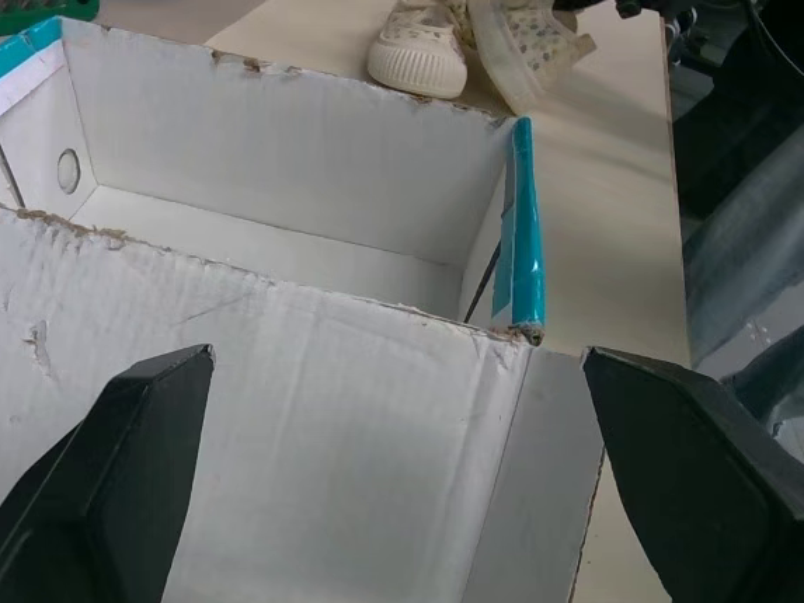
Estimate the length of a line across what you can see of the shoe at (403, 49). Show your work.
True size ≈ 6.5 cm
Edge pixels: (371, 49), (459, 49)
Size in pixels = 459 − 371 = 88 px
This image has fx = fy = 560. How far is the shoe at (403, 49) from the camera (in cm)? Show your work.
Depth = focal length × true size ÷ size in pixels = 560 × 6.5 ÷ 88 = 41.4 cm
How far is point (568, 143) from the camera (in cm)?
41.6
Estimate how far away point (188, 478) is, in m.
0.091
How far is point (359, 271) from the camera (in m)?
0.251
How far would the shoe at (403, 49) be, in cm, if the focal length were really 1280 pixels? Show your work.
Depth = focal length × true size ÷ size in pixels = 1280 × 6.5 ÷ 88 = 94.5 cm
